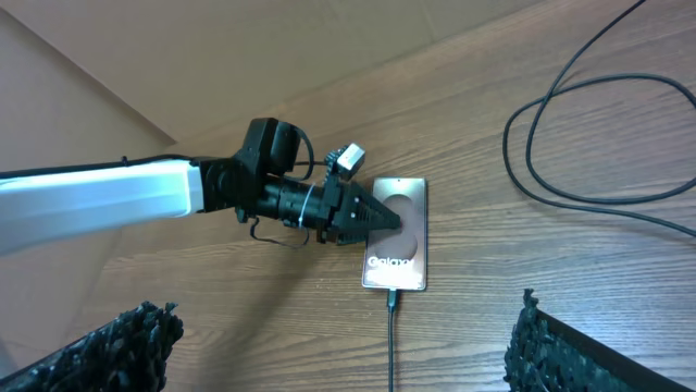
Query: Is the gap between the fingertips and the phone at x=395, y=267 smaller than 0.16 m?
Result: No.
